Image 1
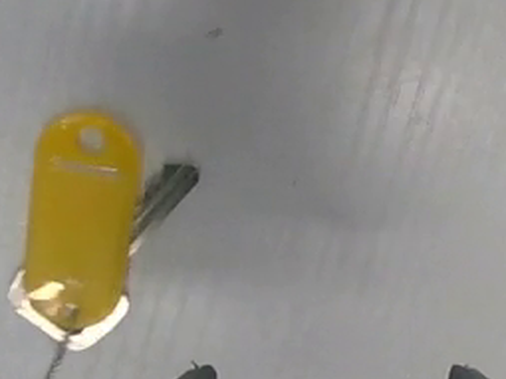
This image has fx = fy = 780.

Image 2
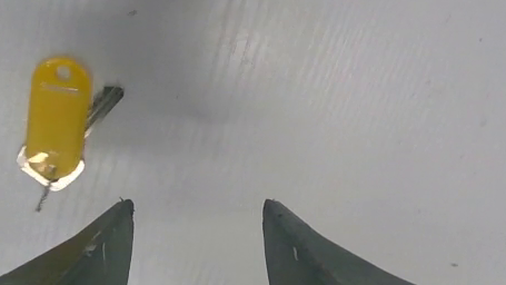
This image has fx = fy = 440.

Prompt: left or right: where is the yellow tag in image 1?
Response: left

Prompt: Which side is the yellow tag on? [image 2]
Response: left

